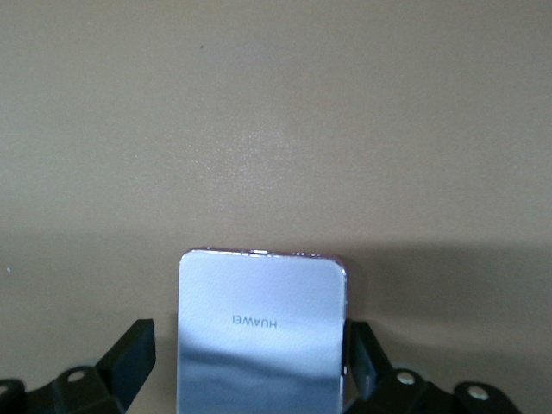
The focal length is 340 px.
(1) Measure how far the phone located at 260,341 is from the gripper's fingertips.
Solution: approx 2.5 cm
